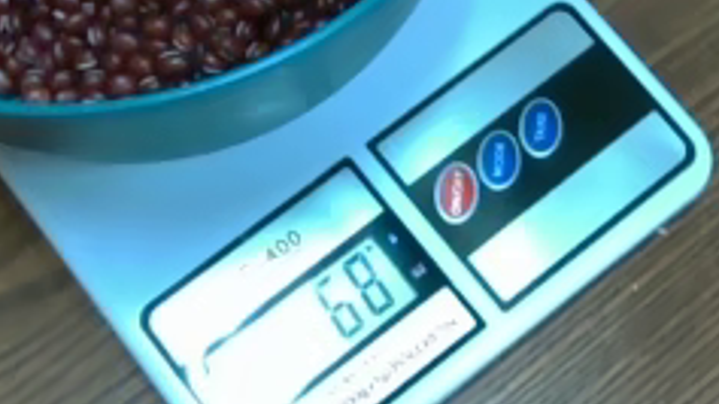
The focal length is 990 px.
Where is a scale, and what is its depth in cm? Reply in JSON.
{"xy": [317, 268], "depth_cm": 24.9}
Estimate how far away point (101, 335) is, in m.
0.27
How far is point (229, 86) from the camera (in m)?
0.17
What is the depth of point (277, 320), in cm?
24.6
